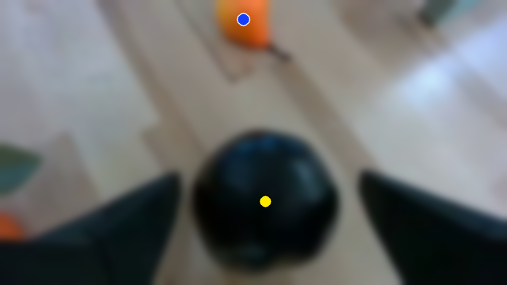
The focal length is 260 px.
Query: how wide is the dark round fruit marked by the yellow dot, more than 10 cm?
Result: no
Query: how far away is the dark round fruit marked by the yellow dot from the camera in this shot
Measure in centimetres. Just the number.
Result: 8
